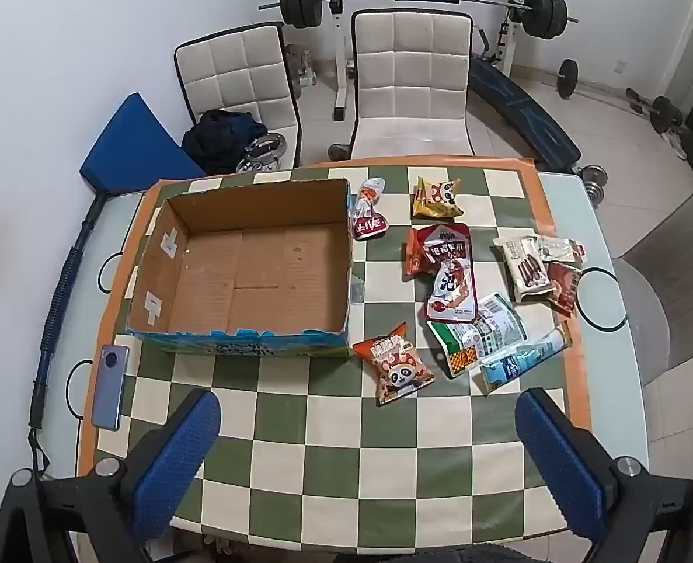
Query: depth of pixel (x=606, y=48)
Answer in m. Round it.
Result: roughly 1.60 m
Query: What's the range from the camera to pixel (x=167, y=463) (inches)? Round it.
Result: roughly 3 in
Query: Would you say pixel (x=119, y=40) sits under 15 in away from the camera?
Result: no
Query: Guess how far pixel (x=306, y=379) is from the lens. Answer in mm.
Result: roughly 510 mm
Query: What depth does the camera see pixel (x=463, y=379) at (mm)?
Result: roughly 487 mm
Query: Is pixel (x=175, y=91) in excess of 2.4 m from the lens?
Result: no
